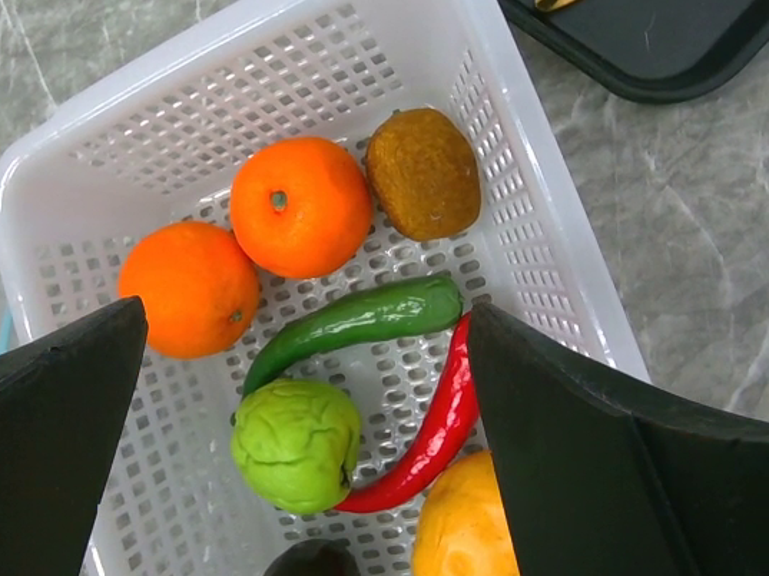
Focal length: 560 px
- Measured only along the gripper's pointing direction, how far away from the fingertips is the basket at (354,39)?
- Close to 0.154 metres.
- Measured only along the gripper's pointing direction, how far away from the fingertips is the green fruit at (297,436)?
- Close to 0.022 metres.
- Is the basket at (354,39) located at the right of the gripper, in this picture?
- Yes
